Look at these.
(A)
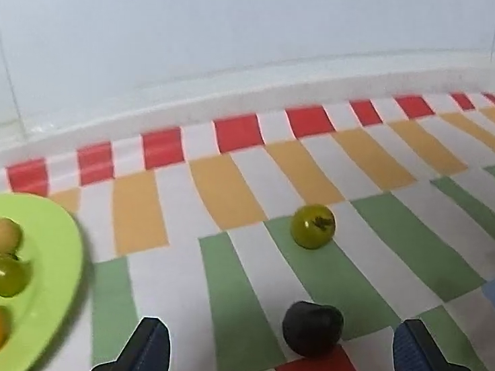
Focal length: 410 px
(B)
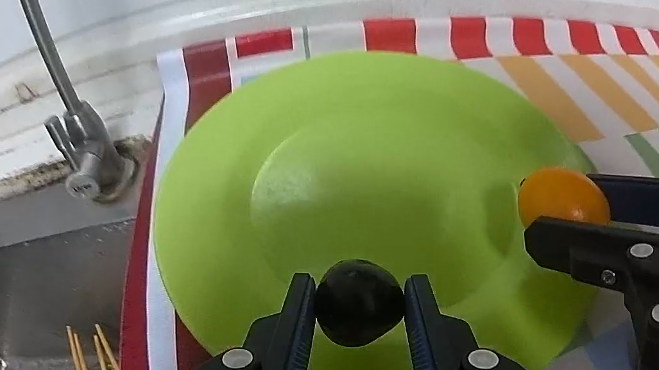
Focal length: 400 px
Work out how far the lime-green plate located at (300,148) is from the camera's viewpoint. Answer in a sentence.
I'd say 21.3cm.
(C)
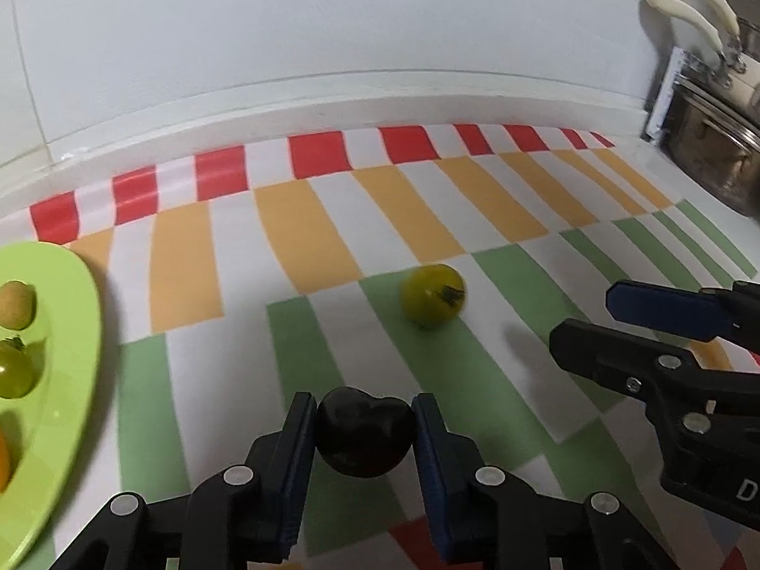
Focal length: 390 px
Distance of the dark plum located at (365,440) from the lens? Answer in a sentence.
I'd estimate 10.5cm.
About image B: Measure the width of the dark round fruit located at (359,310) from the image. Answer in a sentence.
It measures about 2.7cm.
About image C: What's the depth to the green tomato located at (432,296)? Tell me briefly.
Estimated at 16.3cm.
